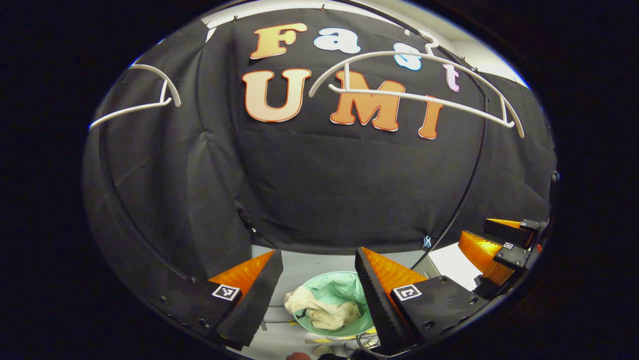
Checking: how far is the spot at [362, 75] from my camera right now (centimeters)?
about 54 cm
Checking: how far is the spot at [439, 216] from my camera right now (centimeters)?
about 89 cm
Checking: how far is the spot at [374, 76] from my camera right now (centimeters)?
about 54 cm
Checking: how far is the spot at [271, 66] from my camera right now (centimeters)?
about 52 cm
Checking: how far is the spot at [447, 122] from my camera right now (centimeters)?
about 57 cm
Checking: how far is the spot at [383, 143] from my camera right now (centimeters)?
about 70 cm
